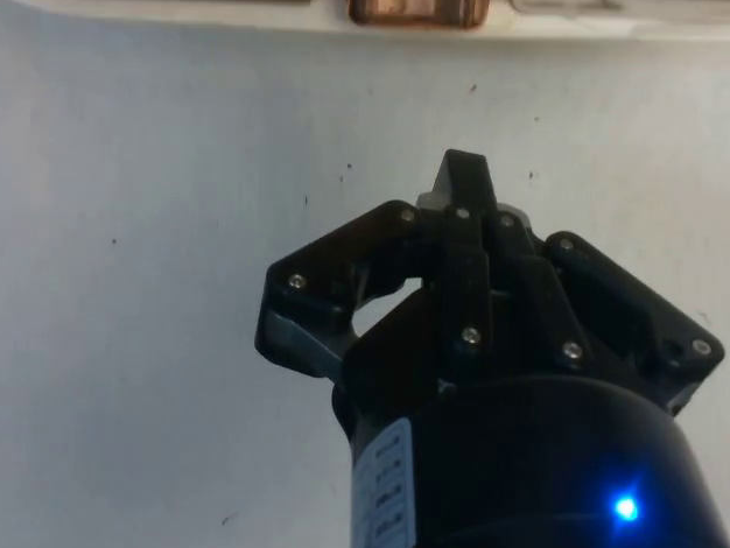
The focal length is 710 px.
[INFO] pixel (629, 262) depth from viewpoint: 17.0 inches.
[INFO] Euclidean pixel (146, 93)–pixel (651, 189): 11.3 inches.
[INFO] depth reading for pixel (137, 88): 15.2 inches.
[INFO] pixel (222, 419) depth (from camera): 19.1 inches.
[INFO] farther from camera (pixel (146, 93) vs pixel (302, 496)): Pixel (302, 496).
